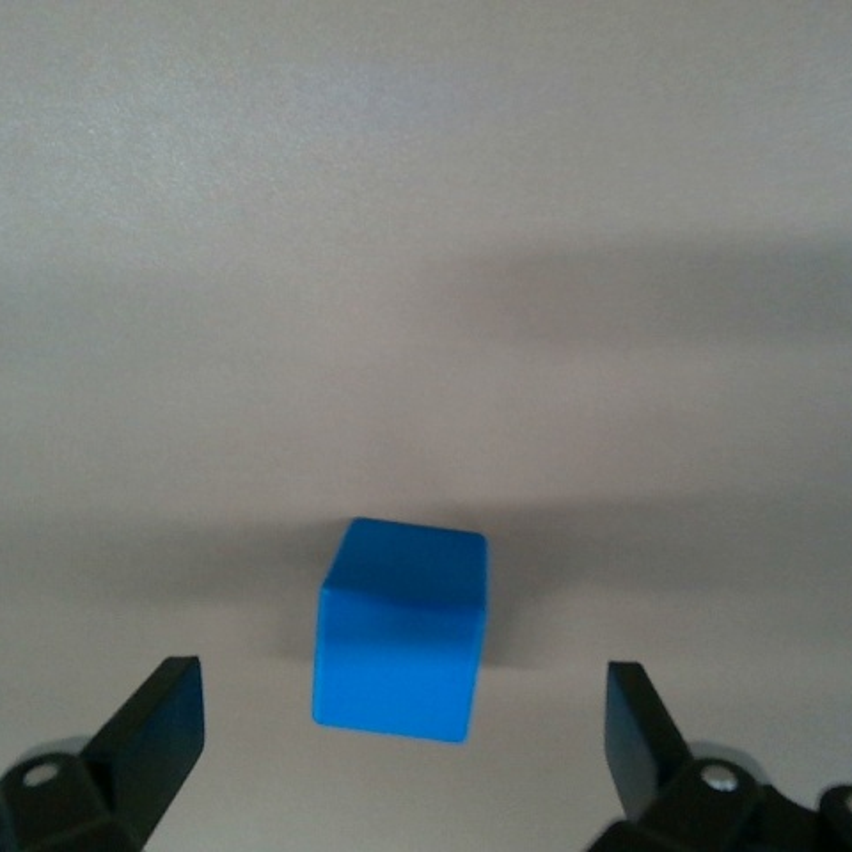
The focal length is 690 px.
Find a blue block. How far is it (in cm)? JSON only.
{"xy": [403, 599], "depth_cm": 20.2}
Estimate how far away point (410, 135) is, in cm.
20.5
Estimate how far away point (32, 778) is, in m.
0.104
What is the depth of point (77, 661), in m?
0.270
